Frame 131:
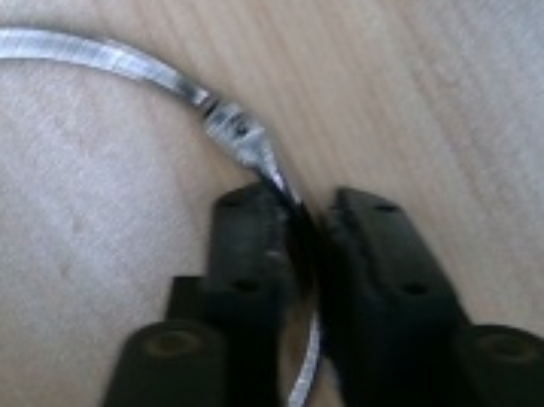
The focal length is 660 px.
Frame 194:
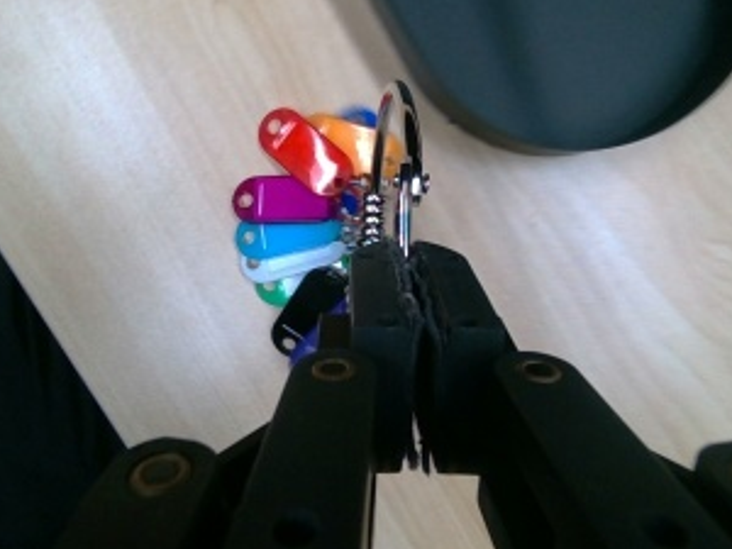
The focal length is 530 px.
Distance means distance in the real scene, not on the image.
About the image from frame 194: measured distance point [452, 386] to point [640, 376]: 219 mm.
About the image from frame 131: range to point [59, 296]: 113 mm.
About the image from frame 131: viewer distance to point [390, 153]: 108 mm.
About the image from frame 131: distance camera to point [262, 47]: 103 mm.
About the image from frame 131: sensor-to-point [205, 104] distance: 105 mm.
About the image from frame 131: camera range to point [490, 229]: 112 mm.
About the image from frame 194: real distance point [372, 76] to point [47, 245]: 165 mm.
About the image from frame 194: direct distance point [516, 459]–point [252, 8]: 223 mm.
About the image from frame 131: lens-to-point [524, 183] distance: 110 mm.
